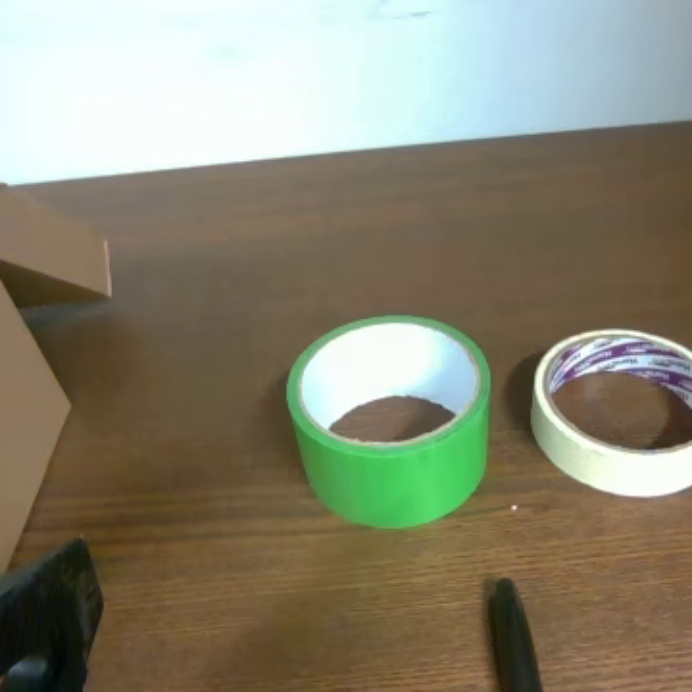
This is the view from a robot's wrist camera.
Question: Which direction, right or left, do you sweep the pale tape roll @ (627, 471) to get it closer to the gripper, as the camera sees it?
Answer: Left

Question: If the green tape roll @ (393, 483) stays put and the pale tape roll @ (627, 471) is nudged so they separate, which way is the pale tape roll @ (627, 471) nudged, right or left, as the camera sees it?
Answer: Right

